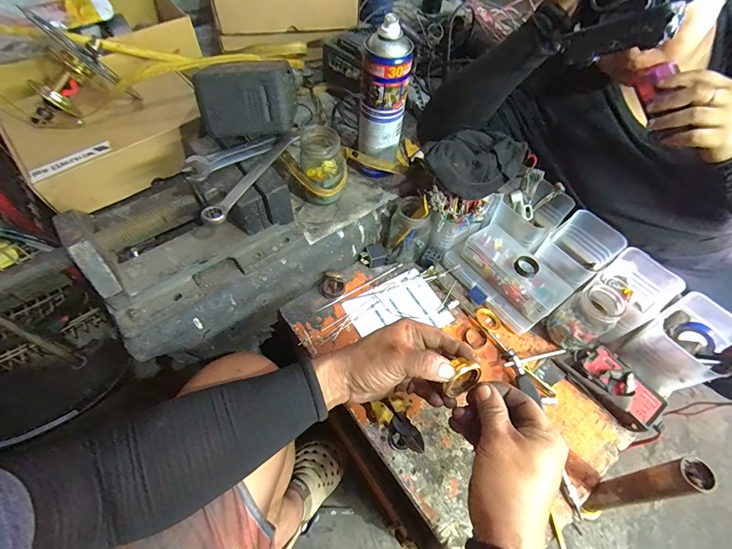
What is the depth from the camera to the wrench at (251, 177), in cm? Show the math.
Opposite edges: (204, 223), (299, 136)
True span across the view: about 16.7 cm
Span in the image = sqrt((299 - 204)^2 + (223 - 136)^2) = 129 px
Focal length: about 360 px
Distance from the camera = focal length * true span / span in the image = 360 * 16.7 / 129 = 46.6 cm
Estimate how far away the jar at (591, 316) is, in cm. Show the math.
Opposite edges: (555, 344), (618, 292)
True span across the view: about 11.7 cm
Span in the image = sqrt((618 - 555)^2 + (344 - 292)^2) = 82 px
Distance from the camera = focal length * true span / span in the image = 360 * 11.7 / 82 = 51.4 cm
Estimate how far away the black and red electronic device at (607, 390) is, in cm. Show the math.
Opposite edges: (567, 353), (651, 427)
True span across the view: about 15.3 cm
Span in the image = sqrt((651 - 567)^2 + (427 - 353)^2) = 112 px
Distance from the camera = focal length * true span / span in the image = 360 * 15.3 / 112 = 49.2 cm
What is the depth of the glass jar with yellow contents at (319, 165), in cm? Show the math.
Opposite edges: (312, 125), (332, 203)
True span across the view: about 12.0 cm
Span in the image = sqrt((332 - 312)^2 + (203 - 125)^2) = 81 px
Distance from the camera = focal length * true span / span in the image = 360 * 12.0 / 81 = 53.3 cm
